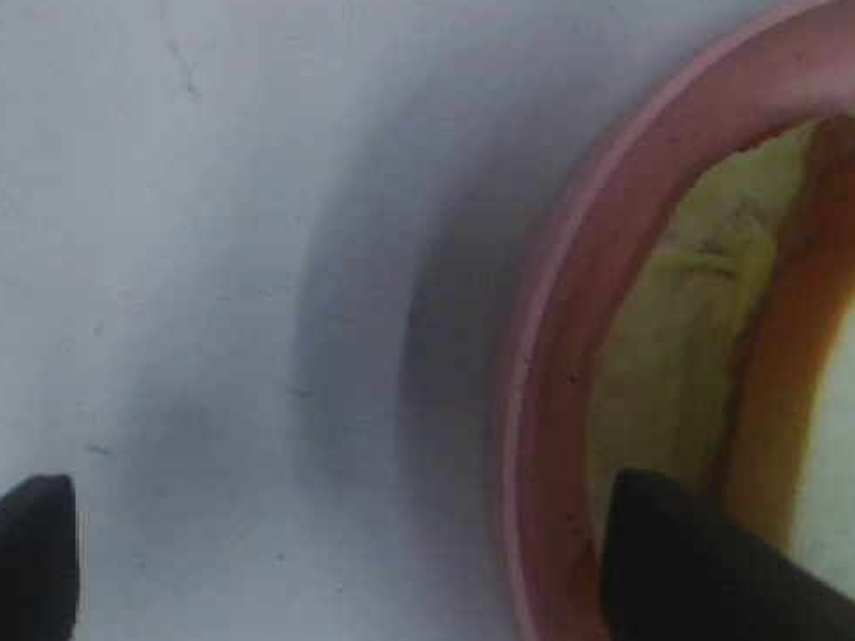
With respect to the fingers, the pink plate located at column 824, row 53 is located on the right.
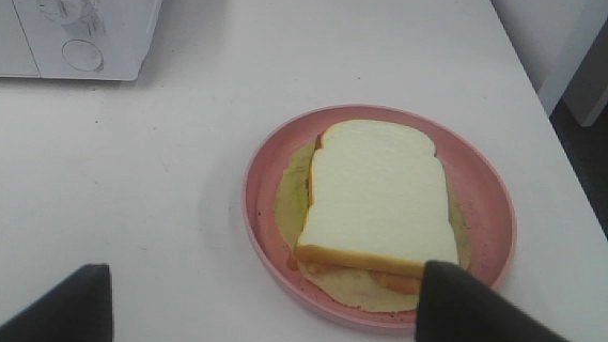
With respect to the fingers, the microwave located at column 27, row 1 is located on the left.
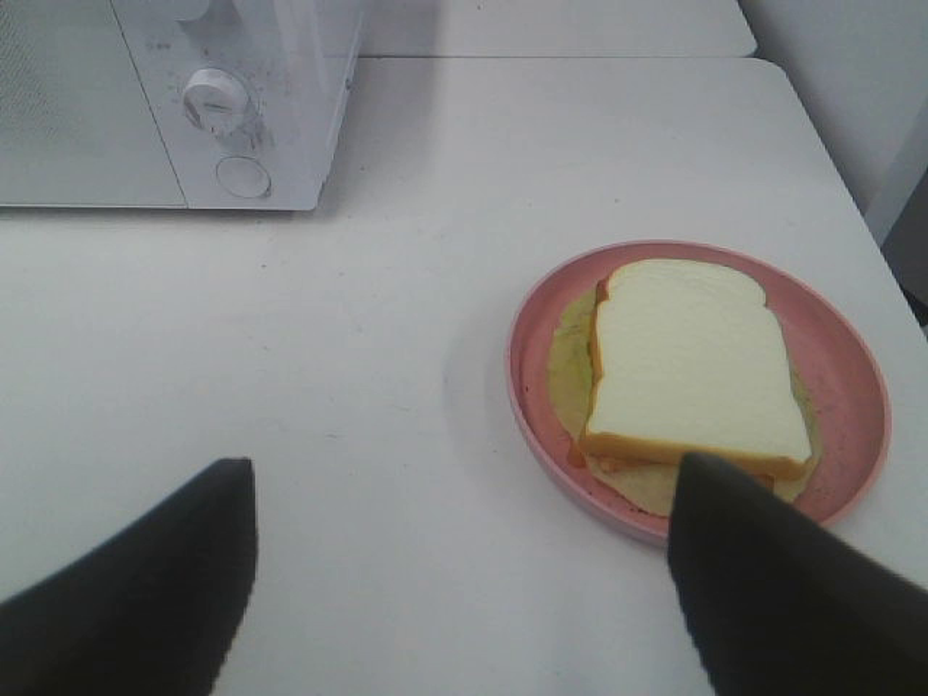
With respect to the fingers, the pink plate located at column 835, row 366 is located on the right.
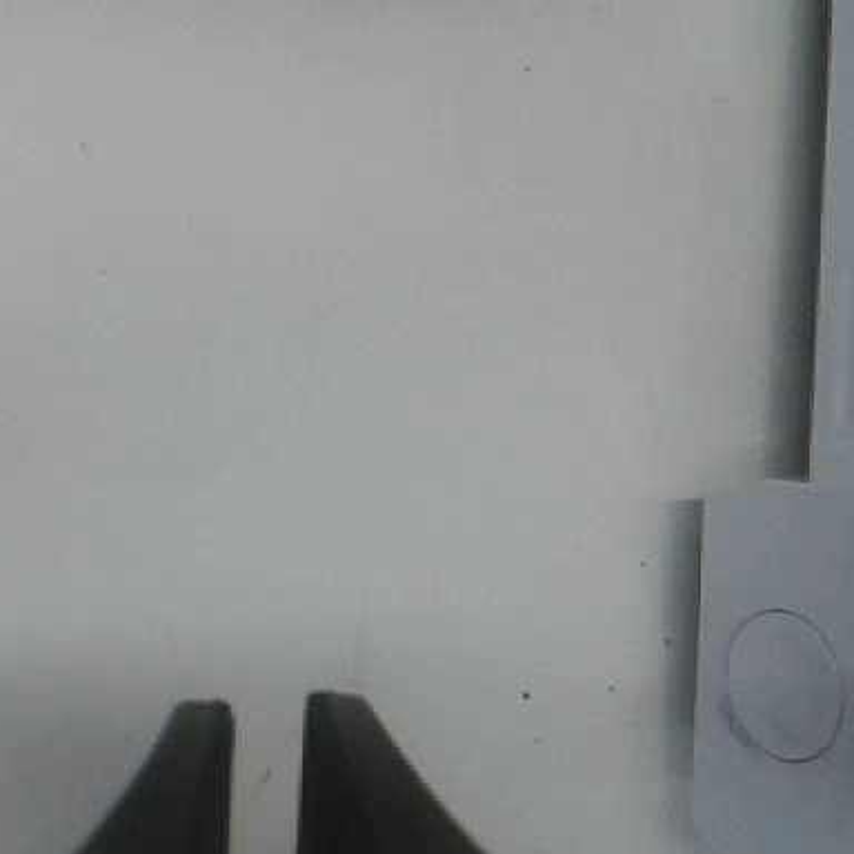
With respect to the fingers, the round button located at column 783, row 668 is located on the right.
